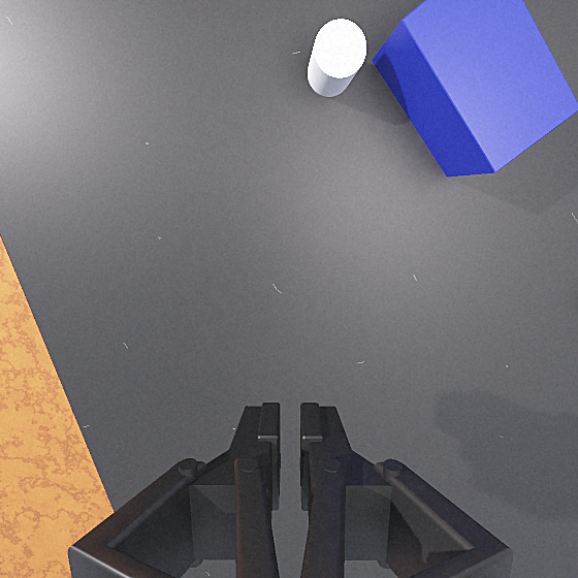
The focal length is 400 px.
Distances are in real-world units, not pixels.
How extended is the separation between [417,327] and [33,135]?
234 millimetres

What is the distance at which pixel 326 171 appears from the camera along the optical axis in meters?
0.214

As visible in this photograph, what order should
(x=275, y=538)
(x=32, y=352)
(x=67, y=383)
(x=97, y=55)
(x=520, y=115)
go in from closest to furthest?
(x=520, y=115), (x=97, y=55), (x=67, y=383), (x=275, y=538), (x=32, y=352)

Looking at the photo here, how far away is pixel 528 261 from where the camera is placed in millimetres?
230

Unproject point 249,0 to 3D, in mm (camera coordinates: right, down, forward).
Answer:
(-19, -141, 194)

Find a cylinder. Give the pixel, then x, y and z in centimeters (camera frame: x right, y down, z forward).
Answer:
(335, 57), at (2.0, -9.8, 16.9)

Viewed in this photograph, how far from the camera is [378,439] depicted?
254 mm

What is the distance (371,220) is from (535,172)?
9.3cm

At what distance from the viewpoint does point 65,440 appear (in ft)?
3.910

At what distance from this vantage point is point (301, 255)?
0.737 ft

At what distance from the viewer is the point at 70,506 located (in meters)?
1.246

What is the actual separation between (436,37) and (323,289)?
0.129 m

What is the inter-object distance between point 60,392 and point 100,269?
113.0 centimetres

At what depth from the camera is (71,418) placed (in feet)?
3.857

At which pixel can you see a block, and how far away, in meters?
(475, 82), 0.160 meters

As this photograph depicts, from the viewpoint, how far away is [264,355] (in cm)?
23.8

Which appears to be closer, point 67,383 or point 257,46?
point 257,46

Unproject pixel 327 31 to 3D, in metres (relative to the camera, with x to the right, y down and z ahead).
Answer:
(0.016, -0.108, 0.167)

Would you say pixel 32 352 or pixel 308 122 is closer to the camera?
pixel 308 122
